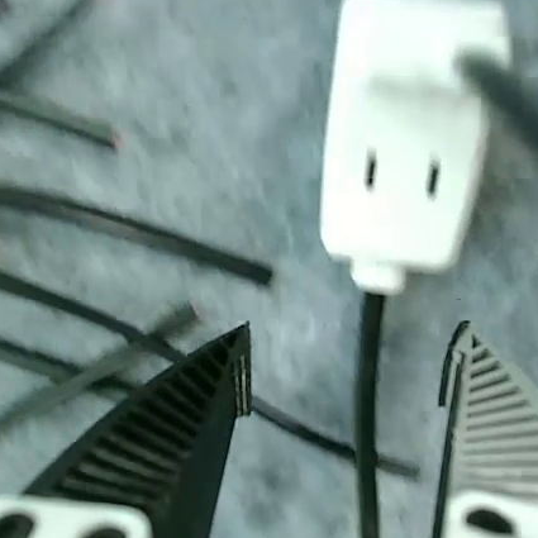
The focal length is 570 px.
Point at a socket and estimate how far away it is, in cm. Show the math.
Pixel: (412, 146)
Edge pixels: (326, 132), (485, 151)
Size in the image = sqrt((485 - 326)^2 + (151 - 132)^2) = 160 px
True size: about 3.0 cm
Depth = focal length * true size / size in the image = 570 * 3.0 / 160 = 10.7 cm
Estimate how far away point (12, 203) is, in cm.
12.0
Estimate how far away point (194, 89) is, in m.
0.129
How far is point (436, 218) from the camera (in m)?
0.111
